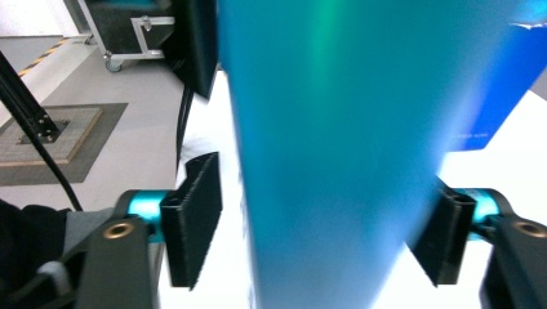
Question: What's the distance from my viewpoint to the spot at pixel <154, 166> (m)? No need to be exact.
Answer: 1.6 meters

Question: From where this photo was taken, how far away is the spot at pixel <76, 21> (m)? No need to be exact.
Answer: 3.2 meters

Question: Depth-wise, the spot at pixel <40, 45> or the spot at pixel <529, 58>: which comes first?
Answer: the spot at pixel <529, 58>

